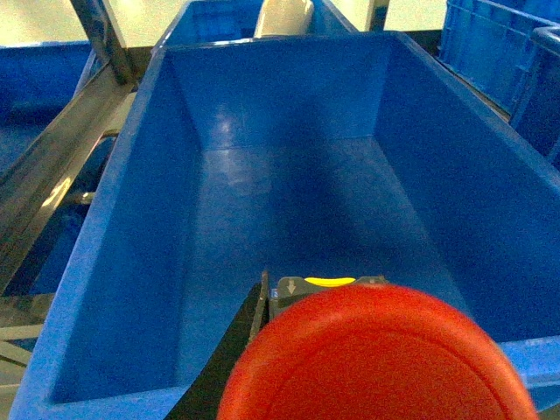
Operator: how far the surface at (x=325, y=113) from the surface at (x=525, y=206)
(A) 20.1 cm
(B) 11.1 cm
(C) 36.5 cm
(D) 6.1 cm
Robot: (C)
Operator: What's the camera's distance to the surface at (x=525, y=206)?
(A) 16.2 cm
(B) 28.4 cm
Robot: (B)
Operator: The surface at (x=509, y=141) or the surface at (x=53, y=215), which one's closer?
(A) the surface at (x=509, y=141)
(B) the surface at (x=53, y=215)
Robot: (A)
